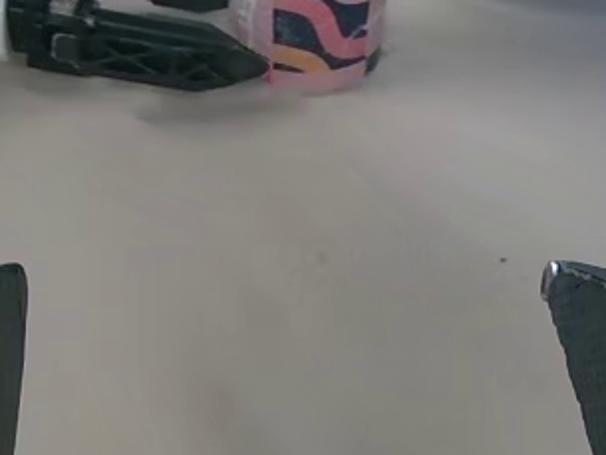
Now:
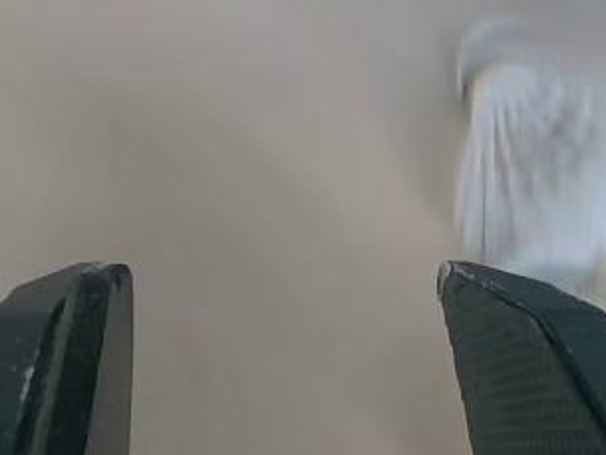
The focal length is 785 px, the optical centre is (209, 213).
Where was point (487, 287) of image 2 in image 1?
on the gripper
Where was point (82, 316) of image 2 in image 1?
on the gripper
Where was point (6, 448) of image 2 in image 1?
on the gripper
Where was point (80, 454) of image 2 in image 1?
on the gripper
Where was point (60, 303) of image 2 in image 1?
on the gripper
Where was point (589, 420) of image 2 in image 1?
on the gripper
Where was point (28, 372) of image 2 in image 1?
on the gripper
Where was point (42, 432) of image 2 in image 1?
on the gripper
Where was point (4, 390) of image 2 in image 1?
on the gripper
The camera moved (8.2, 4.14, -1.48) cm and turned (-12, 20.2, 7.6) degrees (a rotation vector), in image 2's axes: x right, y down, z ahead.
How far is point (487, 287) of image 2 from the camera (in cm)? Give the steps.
In image 1: it moves with the camera, so can't triangulate
Estimated depth ≈ 8.8 cm
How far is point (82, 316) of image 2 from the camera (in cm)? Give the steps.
In image 1: it moves with the camera, so can't triangulate
Estimated depth ≈ 7.6 cm
